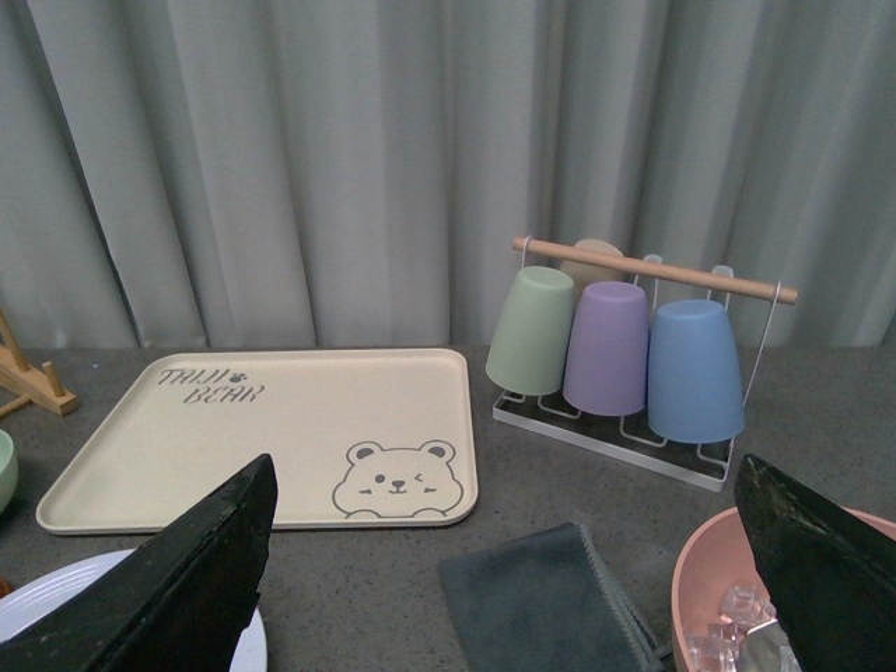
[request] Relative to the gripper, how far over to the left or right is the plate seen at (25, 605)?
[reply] left 296 mm
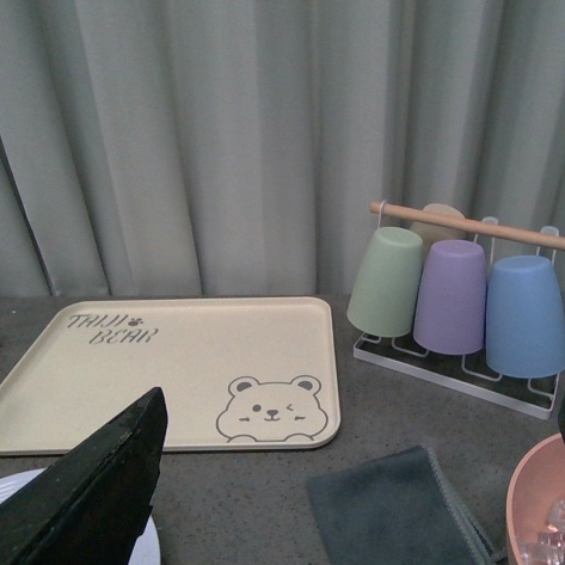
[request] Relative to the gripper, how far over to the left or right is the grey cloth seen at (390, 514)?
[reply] right 54 mm
